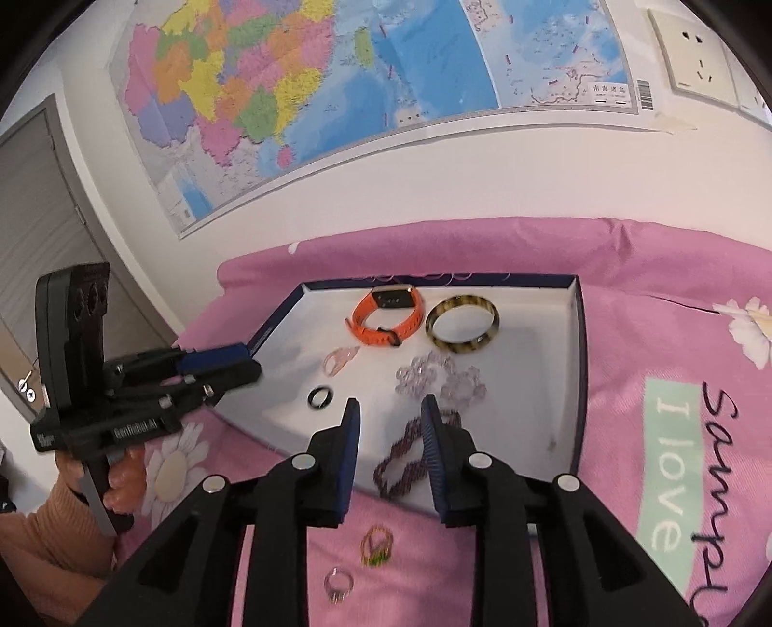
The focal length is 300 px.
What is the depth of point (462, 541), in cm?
12.7
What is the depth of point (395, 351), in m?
0.249
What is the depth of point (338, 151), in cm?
30.2
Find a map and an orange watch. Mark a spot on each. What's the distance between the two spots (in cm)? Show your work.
Map: pixel (255, 112), depth ~ 28.9 cm
Orange watch: pixel (387, 297), depth ~ 28.2 cm
Offset in the image plane ~ 32.2 cm
Depth offset = 28.9 - 28.2 = 0.7 cm
Distance = sqrt(offset in the image plane**2 + depth offset**2) = sqrt(32.2**2 + 0.7**2) = 32.2 cm
